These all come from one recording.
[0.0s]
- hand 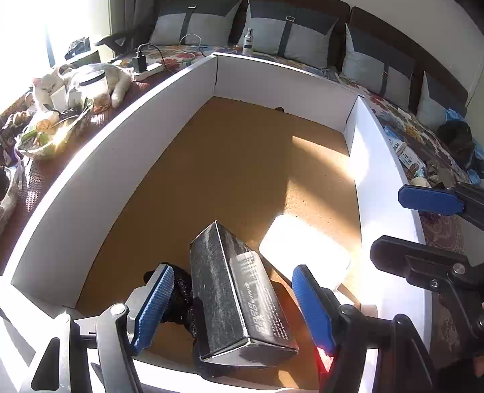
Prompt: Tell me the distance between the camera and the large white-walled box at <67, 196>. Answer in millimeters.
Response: 122 mm

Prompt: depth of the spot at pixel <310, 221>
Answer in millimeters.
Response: 242 mm

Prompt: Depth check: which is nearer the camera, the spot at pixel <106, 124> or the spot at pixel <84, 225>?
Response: the spot at pixel <84, 225>

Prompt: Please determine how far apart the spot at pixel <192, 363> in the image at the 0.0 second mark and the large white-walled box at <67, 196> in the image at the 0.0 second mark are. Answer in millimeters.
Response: 175 mm

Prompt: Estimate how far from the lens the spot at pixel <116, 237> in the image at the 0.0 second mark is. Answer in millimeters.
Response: 192 mm

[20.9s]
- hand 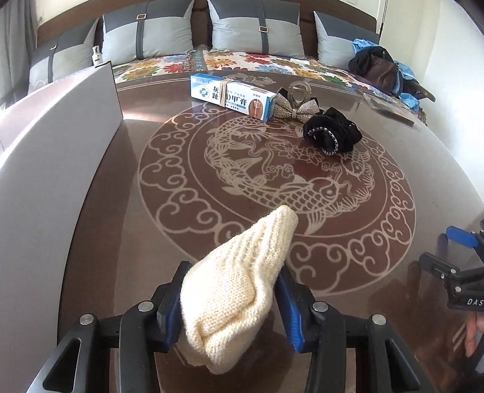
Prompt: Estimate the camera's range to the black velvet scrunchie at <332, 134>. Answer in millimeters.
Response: 206 mm

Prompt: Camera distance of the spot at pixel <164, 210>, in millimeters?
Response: 169 mm

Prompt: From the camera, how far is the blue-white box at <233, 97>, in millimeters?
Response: 278 mm

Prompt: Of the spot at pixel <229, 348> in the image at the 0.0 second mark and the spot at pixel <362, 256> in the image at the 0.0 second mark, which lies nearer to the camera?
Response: the spot at pixel <229, 348> in the image at the 0.0 second mark

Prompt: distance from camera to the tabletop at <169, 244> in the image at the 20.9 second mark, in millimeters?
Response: 150 mm

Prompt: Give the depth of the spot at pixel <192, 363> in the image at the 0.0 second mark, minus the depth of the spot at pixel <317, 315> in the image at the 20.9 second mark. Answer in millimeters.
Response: 63 mm

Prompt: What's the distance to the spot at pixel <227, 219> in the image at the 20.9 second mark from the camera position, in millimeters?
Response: 169 mm

